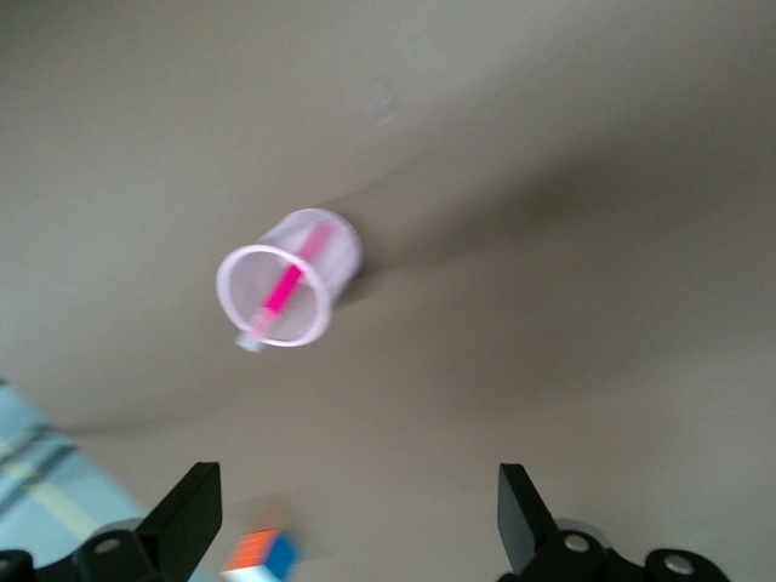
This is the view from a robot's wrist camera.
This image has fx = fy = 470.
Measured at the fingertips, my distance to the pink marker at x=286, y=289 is 253 mm.
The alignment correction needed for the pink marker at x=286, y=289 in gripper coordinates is 78 mm to the left and 48 mm up.
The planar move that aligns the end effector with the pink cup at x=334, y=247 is 37 mm to the left and 82 mm up.
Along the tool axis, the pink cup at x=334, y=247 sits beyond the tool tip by 227 mm.
